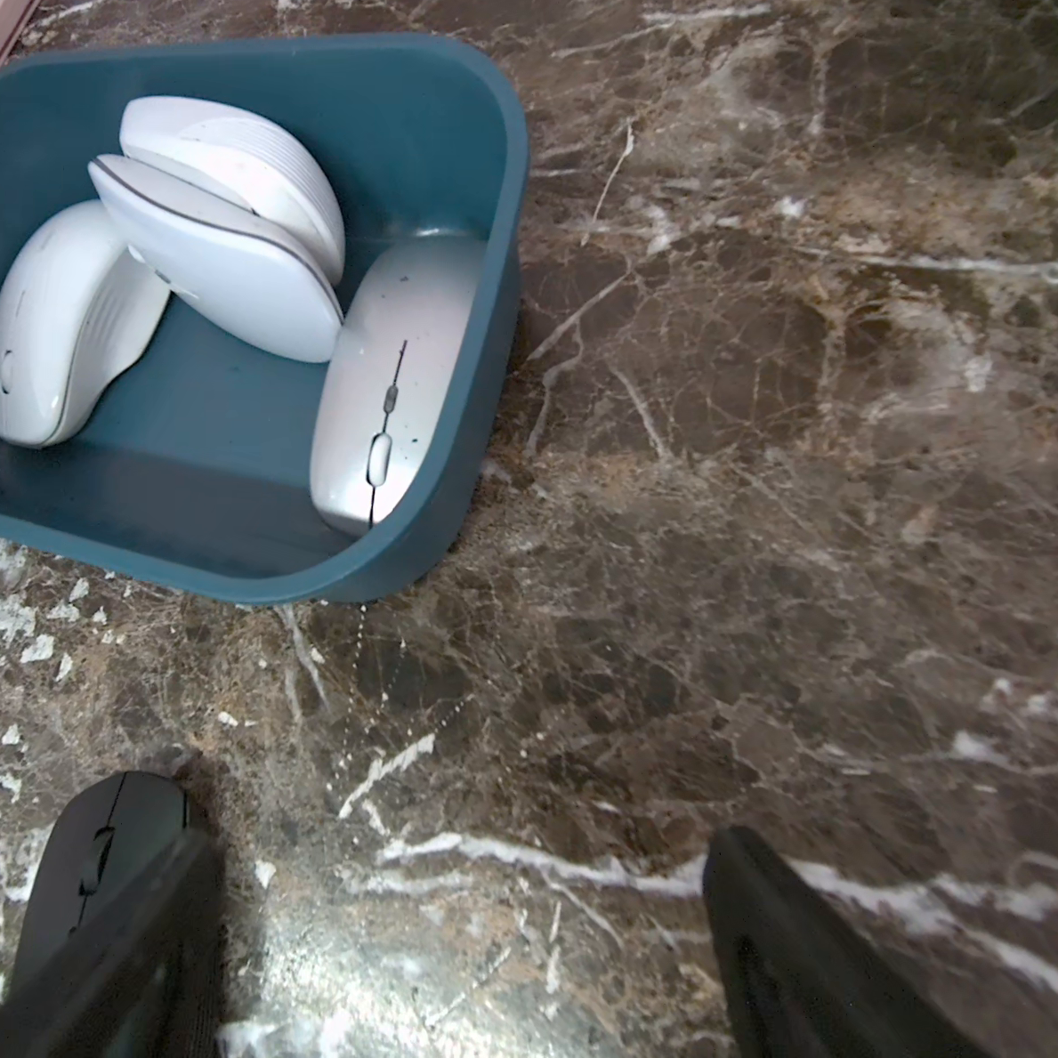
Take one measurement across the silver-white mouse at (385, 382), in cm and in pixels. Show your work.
True size ≈ 10.1 cm
Endpoints: (340, 529), (431, 237)
Apparent size = √((431 - 340)² + (529 - 237)²) = 306 px
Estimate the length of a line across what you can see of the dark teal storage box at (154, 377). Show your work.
True size ≈ 16.6 cm
Endpoints: (107, 567), (238, 42)
Apparent size = √((238 - 107)² + (567 - 42)²) = 541 px
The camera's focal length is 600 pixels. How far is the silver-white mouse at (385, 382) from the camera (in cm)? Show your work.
Distance from the camera = focal length · true size / apparent size = 600 · 10.1 / 306 = 19.8 cm
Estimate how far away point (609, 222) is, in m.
0.223
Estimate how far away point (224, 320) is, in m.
0.228
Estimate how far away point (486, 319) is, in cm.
14.7
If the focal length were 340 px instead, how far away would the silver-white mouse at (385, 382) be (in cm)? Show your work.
Distance from the camera = focal length · true size / apparent size = 340 · 10.1 / 306 = 11.2 cm
